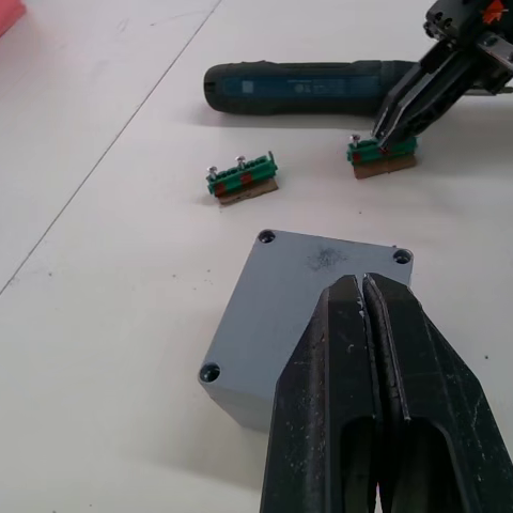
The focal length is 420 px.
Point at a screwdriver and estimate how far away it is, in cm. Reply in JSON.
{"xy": [263, 88], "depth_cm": 31.3}
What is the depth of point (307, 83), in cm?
30.9
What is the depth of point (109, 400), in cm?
21.4
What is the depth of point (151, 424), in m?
0.204
